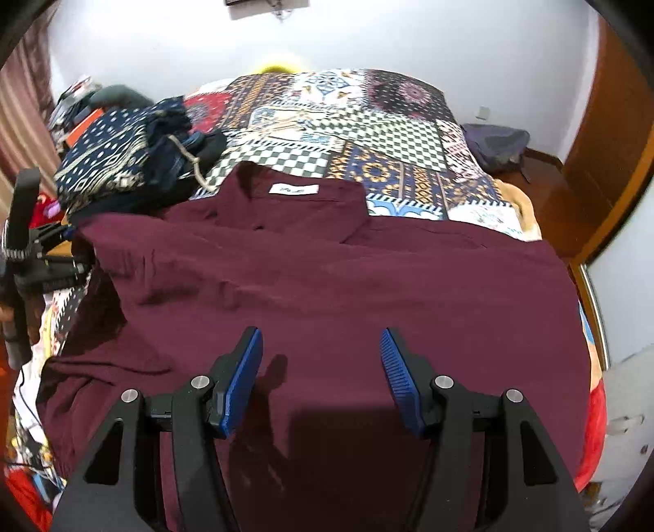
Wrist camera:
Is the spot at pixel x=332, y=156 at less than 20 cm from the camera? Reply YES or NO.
NO
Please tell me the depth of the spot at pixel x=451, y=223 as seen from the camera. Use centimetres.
about 25 cm
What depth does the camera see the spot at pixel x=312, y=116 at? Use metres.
about 0.49 m
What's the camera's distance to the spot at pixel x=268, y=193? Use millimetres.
about 320 mm
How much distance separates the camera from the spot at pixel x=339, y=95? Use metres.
about 0.51 m
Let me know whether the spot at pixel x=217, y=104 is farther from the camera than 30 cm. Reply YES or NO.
YES
